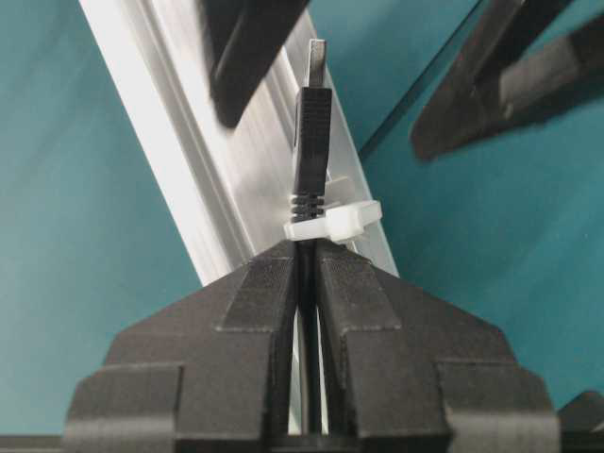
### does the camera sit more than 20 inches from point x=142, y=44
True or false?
false

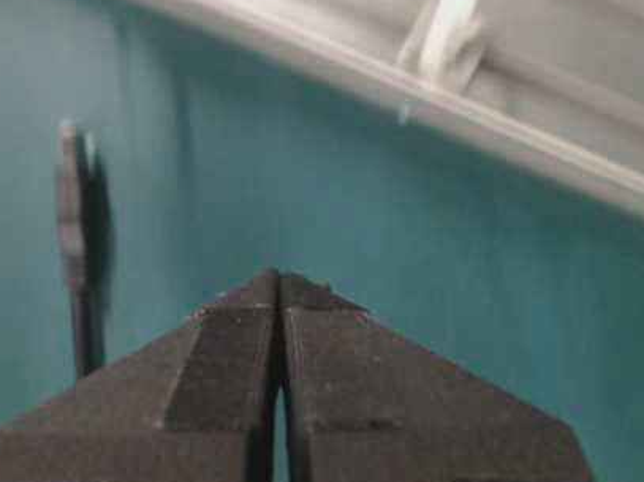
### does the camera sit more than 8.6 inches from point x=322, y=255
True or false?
true

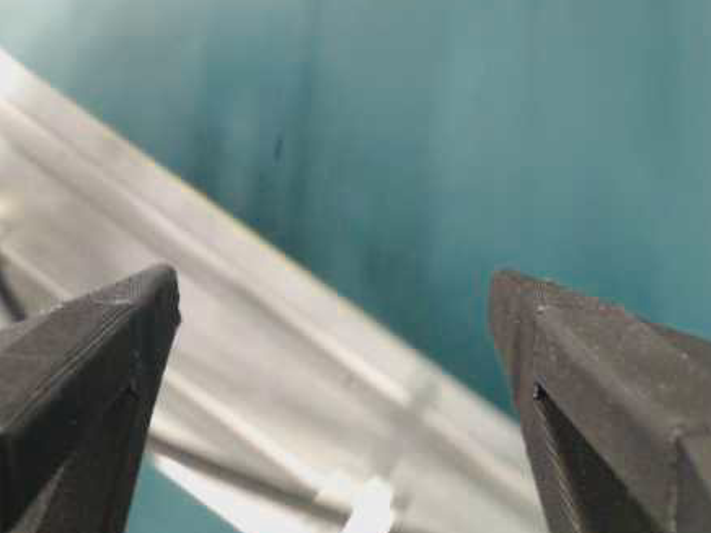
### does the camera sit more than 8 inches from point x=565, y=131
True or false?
true

